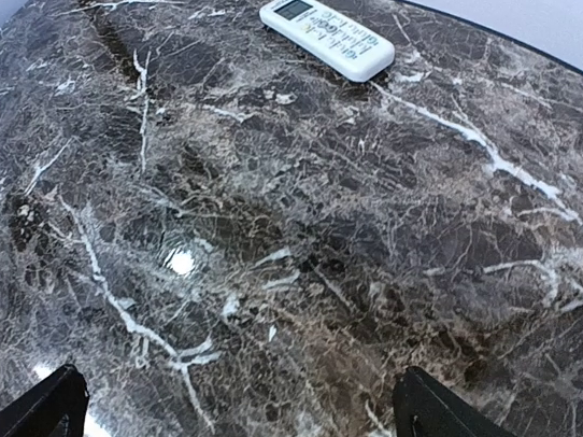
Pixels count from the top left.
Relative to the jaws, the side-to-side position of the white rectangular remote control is eighty-four millimetres to the right.
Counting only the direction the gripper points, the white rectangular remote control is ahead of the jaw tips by two hundred thirty-two millimetres.
